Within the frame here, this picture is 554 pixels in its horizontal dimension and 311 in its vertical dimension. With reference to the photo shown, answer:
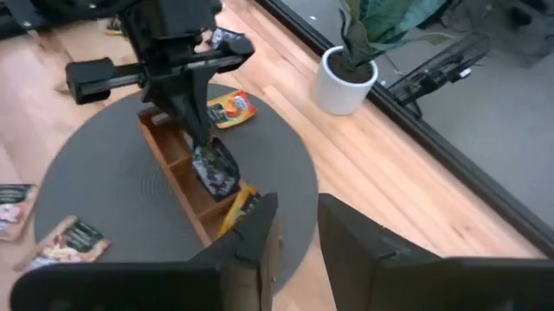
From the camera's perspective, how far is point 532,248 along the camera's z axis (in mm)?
425

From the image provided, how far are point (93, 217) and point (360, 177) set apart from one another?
0.38 meters

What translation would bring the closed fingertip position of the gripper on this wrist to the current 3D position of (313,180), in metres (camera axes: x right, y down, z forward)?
(0.049, 0.016, 0.317)

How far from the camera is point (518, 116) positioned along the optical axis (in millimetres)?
1857

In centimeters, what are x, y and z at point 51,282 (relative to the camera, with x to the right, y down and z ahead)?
(-2.8, 1.6, 3.4)

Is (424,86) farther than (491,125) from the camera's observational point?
No

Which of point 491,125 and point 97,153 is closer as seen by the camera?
point 97,153

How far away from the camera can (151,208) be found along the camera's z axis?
37.0 centimetres

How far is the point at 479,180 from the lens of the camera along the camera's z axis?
45.9cm

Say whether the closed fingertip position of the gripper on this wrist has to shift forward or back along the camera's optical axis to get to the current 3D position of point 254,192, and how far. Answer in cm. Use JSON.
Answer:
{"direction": "forward", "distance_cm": 23.0}

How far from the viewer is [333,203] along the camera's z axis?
9.4 centimetres

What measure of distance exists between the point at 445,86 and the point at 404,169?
1.79m

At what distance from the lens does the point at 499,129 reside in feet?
5.81

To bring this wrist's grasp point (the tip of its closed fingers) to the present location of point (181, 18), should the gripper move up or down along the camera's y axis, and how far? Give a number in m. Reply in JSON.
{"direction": "up", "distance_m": 0.134}

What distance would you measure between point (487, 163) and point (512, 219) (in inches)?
57.83

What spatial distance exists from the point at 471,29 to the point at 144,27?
2.82 m

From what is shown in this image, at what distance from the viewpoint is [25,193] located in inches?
13.94

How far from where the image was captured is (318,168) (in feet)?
1.45

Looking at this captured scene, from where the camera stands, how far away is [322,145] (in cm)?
46.2

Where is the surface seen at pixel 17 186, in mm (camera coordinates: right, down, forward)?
(-331, 37, 358)

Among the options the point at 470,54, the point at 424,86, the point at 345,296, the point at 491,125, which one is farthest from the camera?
the point at 491,125

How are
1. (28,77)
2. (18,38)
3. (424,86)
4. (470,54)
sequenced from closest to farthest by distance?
1. (28,77)
2. (18,38)
3. (470,54)
4. (424,86)

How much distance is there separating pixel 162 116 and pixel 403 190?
38.2cm

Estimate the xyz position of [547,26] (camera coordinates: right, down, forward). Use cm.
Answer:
(222.9, -107.1, 227.7)

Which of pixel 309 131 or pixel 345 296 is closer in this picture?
pixel 345 296

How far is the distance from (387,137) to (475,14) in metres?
2.73

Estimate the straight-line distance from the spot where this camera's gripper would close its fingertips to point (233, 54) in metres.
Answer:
0.24
